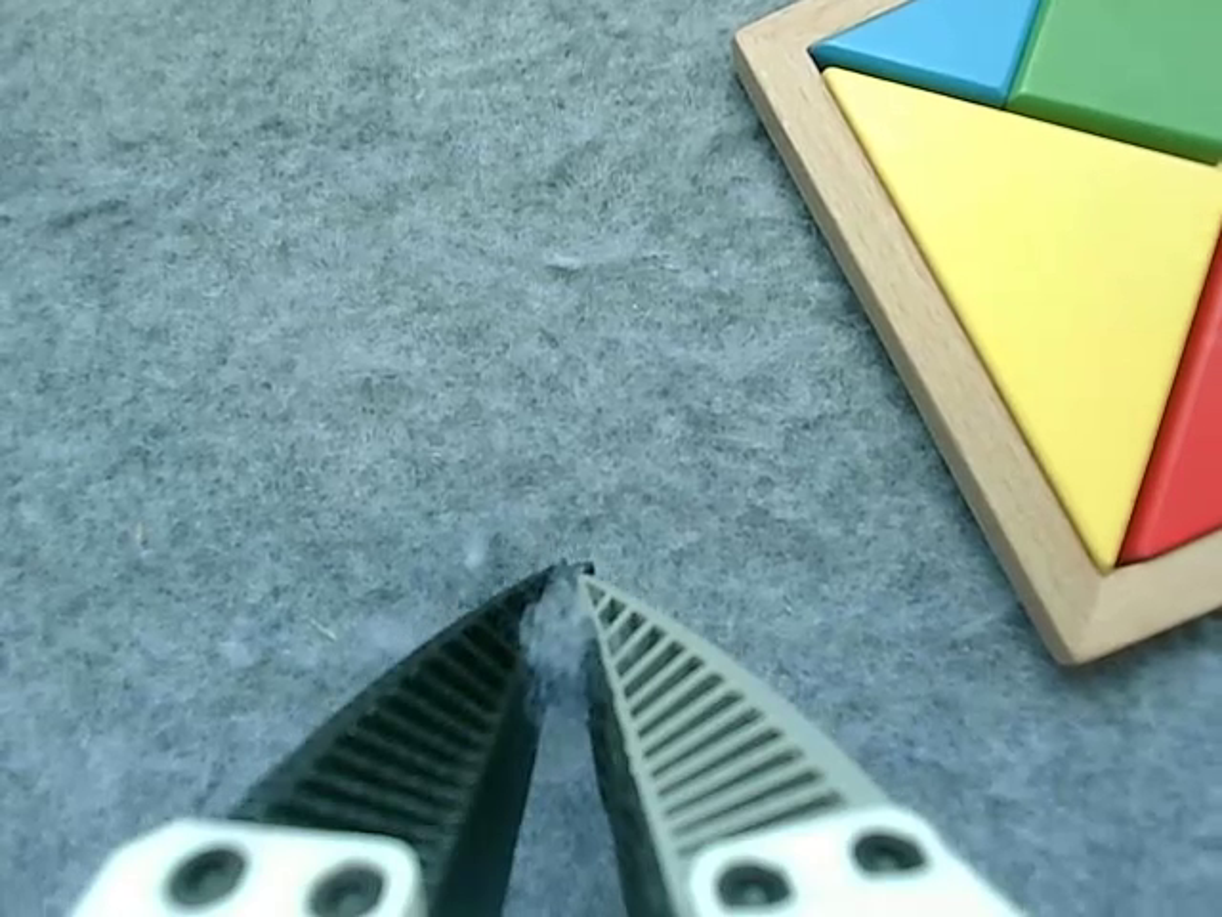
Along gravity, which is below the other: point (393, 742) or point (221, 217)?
Point (221, 217).
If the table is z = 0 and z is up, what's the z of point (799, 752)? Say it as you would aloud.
Two inches.
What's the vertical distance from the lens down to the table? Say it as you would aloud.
Six inches.
